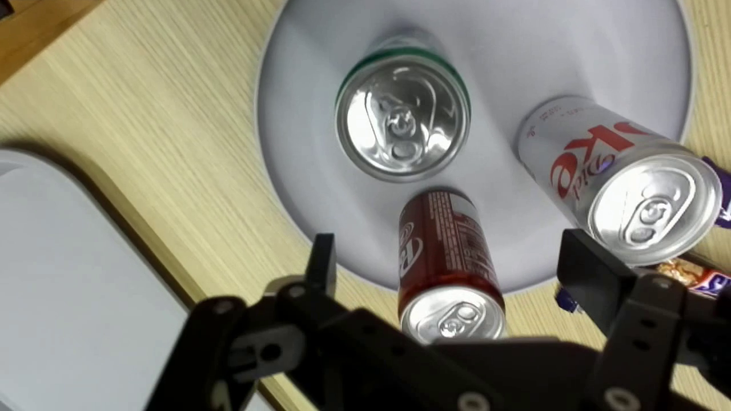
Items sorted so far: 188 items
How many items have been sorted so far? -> 188 items
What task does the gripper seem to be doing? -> It seems to be handling drink cans on or around a round plate.
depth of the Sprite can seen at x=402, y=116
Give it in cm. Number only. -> 17.4
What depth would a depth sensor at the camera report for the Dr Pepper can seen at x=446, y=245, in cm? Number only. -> 23.2
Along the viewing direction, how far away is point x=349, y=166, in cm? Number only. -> 29.1
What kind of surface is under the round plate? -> A light wood-grain tabletop
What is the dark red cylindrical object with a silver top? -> It is a soda can.
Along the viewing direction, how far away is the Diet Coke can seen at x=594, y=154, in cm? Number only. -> 18.6
